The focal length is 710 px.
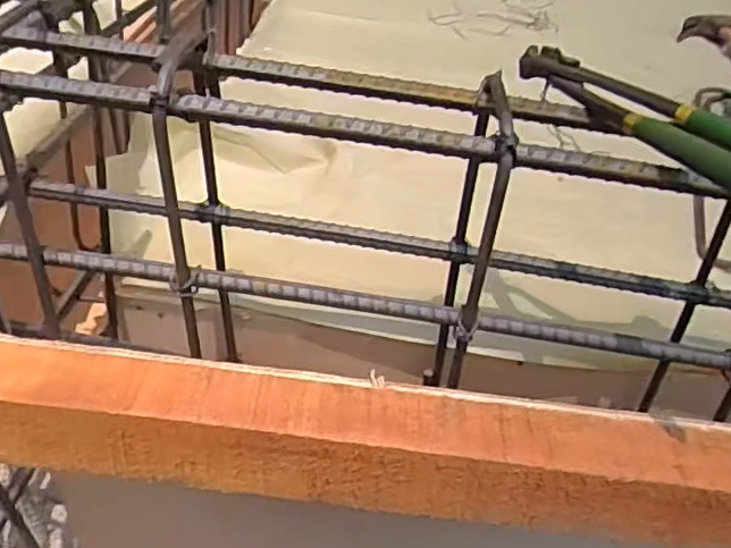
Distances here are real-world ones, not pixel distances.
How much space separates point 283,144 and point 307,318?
0.203 m

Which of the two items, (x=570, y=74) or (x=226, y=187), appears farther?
(x=226, y=187)

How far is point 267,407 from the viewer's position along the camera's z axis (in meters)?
0.365

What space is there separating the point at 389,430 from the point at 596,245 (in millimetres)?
389

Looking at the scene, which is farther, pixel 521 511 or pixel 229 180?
pixel 229 180

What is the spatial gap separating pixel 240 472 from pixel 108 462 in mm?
72

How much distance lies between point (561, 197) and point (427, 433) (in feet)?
1.249

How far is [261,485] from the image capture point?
38.2 centimetres

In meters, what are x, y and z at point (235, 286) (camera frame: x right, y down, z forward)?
(-0.074, 0.007, 0.397)

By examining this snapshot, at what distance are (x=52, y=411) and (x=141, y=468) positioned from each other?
5.7 centimetres

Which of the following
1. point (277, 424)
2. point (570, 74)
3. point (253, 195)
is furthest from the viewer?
point (253, 195)

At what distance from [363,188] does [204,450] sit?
1.019 feet

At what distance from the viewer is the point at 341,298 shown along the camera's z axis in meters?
0.398

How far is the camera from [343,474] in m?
0.371

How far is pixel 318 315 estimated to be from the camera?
20.63 inches

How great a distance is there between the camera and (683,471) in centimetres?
36.0

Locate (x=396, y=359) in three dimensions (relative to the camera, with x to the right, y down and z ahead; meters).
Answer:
(0.023, 0.063, 0.523)

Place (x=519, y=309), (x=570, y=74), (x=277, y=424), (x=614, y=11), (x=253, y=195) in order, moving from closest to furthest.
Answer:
1. (x=277, y=424)
2. (x=570, y=74)
3. (x=519, y=309)
4. (x=253, y=195)
5. (x=614, y=11)

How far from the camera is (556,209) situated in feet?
2.207

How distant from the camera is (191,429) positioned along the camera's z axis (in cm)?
35.7

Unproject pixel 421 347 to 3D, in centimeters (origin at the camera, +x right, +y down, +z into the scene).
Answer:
(4.1, 5.4, 51.4)

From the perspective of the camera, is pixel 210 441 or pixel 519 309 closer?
pixel 210 441

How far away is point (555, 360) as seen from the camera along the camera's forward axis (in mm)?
508
